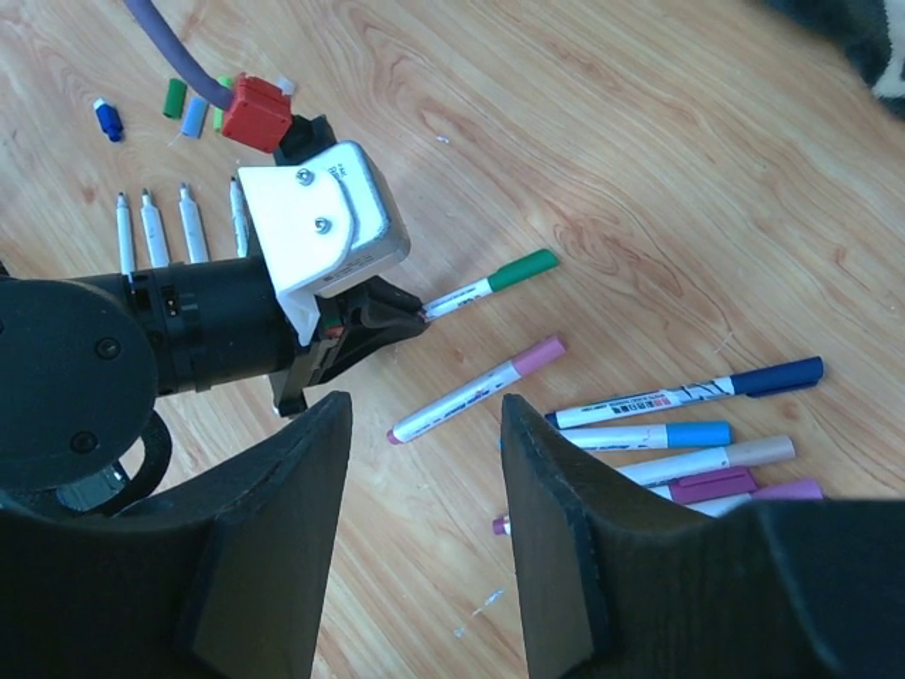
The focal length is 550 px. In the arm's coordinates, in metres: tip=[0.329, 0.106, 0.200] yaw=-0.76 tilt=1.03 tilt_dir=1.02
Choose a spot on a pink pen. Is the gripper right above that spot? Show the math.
Pink pen: at (475, 389)
Spot straight below the gripper: (539, 409)
Gap right in the image ≈ -0.037 m
Gap up in the image ≈ 0.011 m
Image right, in the arm's axes = (cos(yaw), sin(yaw)) = (cos(-0.76), sin(-0.76)) = (0.725, -0.689)
Image up, in the arm's axes = (-sin(yaw), cos(yaw)) = (0.689, 0.725)
Move = gap right × image right + gap up × image up = -0.037 × (0.725, -0.689) + 0.011 × (0.689, 0.725) = (-0.019, 0.033) m
Goal = tip + move = (0.329, 0.106) + (-0.019, 0.033) = (0.310, 0.139) m
Length of the move = √((-0.019)² + 0.033²) = 0.038 m
Lined up (within 0.02 m)? 0.038 ≥ 0.02, so no
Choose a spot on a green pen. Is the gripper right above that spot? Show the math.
Green pen: at (489, 283)
Spot straight below the gripper: (539, 409)
Gap right in the image ≈ -0.027 m
Gap up in the image ≈ 0.075 m
Image right, in the arm's axes = (cos(yaw), sin(yaw)) = (cos(-0.76), sin(-0.76)) = (0.725, -0.689)
Image up, in the arm's axes = (-sin(yaw), cos(yaw)) = (0.689, 0.725)
Move = gap right × image right + gap up × image up = -0.027 × (0.725, -0.689) + 0.075 × (0.689, 0.725) = (0.032, 0.073) m
Goal = tip + move = (0.329, 0.106) + (0.032, 0.073) = (0.361, 0.179) m
Length of the move = √(0.032² + 0.073²) = 0.080 m
Lined up (within 0.02 m)? 0.080 ≥ 0.02, so no
